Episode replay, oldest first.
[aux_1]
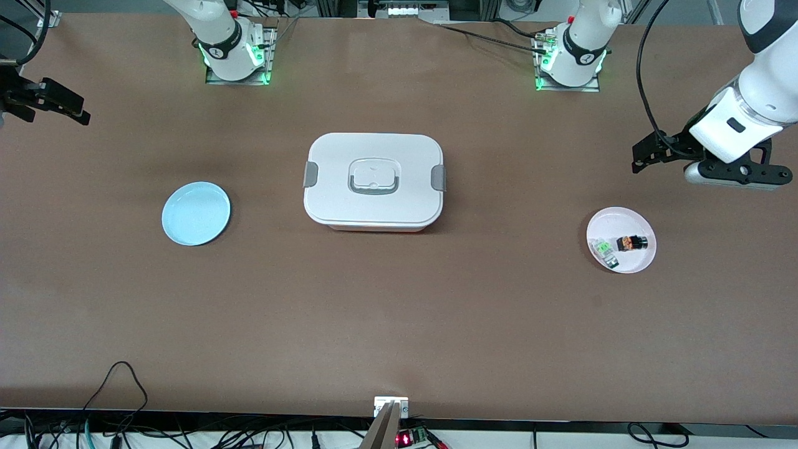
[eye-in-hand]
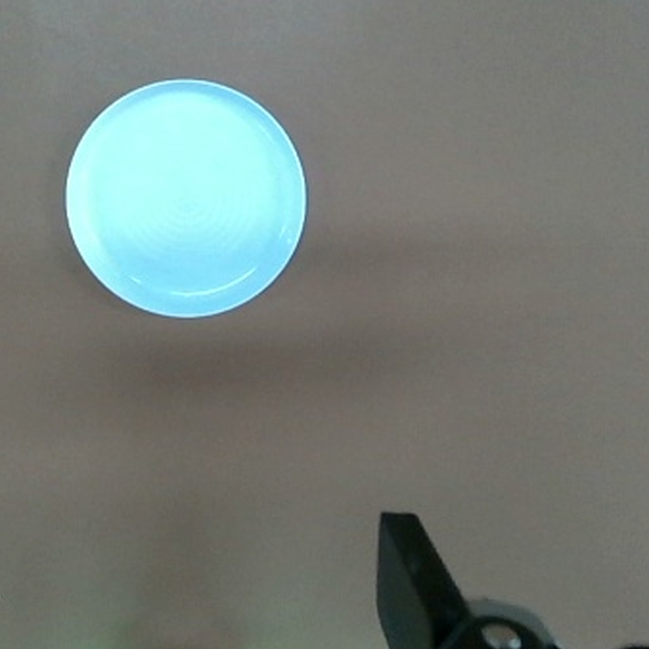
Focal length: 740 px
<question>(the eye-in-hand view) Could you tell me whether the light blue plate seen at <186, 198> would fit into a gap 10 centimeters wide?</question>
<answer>nope</answer>
